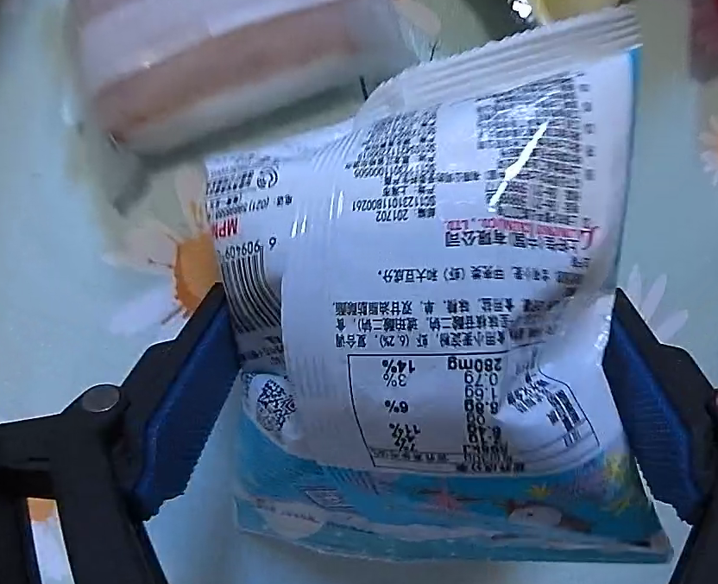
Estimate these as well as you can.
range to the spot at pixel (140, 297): 137 millimetres
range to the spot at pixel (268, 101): 132 millimetres
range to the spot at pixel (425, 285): 82 millimetres
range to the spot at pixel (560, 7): 115 millimetres
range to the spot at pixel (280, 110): 139 millimetres
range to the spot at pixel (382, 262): 85 millimetres
